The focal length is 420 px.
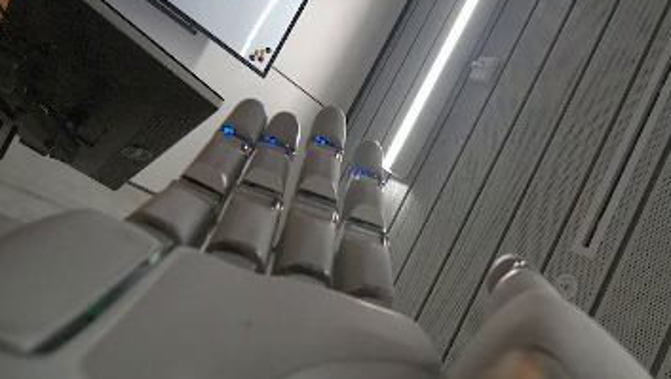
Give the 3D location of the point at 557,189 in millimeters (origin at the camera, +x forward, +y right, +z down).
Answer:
(1454, 818, -1)

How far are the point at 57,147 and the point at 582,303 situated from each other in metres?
1.45

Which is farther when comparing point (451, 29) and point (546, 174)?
point (451, 29)

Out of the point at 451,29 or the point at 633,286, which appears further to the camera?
the point at 451,29

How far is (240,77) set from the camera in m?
2.31

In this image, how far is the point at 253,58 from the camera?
2178 millimetres

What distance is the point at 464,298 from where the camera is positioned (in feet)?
5.17

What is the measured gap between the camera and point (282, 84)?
2.54m

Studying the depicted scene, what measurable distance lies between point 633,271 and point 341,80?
77.35 inches

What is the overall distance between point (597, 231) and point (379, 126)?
140.5cm

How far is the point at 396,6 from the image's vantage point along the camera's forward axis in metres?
2.76

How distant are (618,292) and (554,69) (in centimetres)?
90.5

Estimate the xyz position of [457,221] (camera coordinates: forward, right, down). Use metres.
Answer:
(1.750, 0.527, 0.126)

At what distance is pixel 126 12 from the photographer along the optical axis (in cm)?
201.1

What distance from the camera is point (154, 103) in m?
0.92

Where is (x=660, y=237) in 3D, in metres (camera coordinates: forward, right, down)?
(1.147, 0.967, 0.130)

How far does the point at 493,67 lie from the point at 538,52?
22.7 cm

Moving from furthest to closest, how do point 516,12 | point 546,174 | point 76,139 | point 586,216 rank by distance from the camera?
1. point 516,12
2. point 546,174
3. point 586,216
4. point 76,139

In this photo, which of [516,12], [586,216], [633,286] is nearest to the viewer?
[633,286]

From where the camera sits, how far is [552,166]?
4.943ft

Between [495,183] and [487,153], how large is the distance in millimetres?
156

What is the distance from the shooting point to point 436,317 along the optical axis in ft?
5.38

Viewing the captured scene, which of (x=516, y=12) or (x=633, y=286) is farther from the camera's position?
(x=516, y=12)
